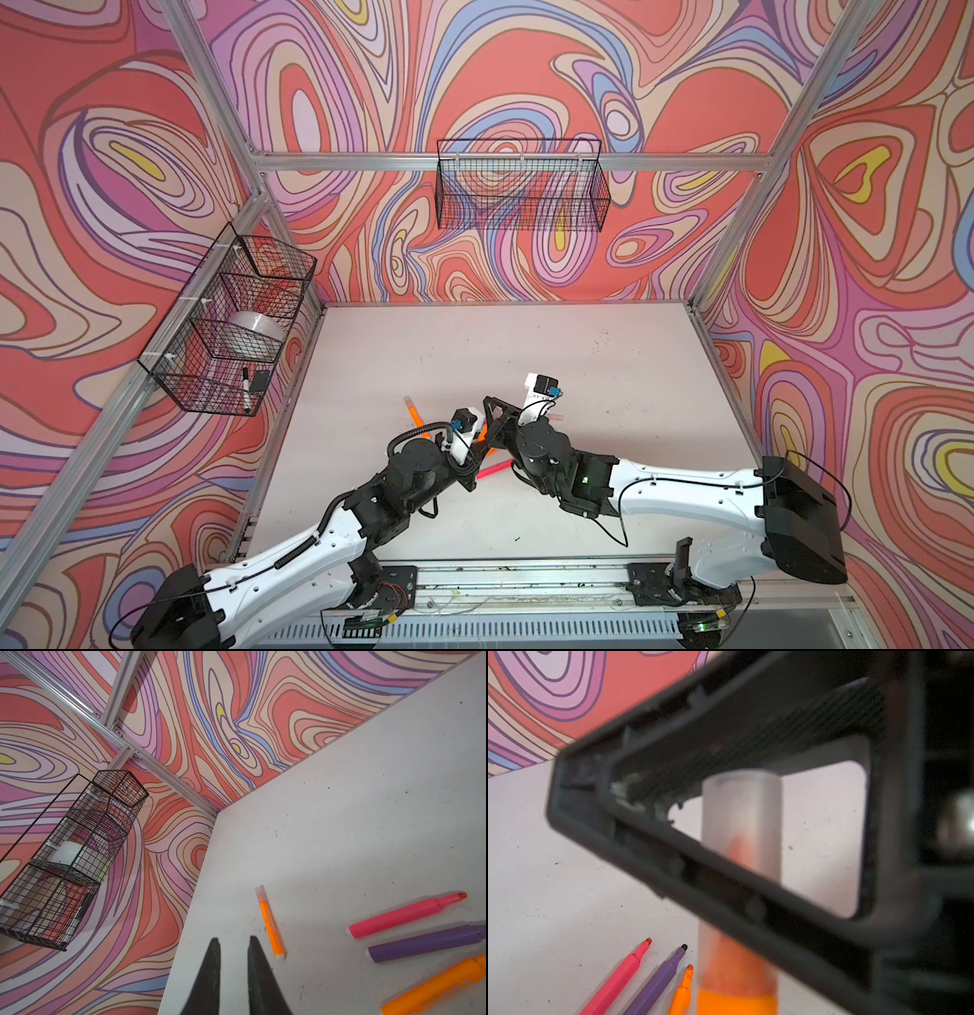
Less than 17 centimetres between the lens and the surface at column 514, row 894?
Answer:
nope
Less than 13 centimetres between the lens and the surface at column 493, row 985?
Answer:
nope
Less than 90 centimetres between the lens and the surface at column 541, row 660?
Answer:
yep
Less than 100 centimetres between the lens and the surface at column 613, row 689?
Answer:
yep
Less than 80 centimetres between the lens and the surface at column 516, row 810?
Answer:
yep
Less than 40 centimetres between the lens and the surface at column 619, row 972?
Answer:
yep
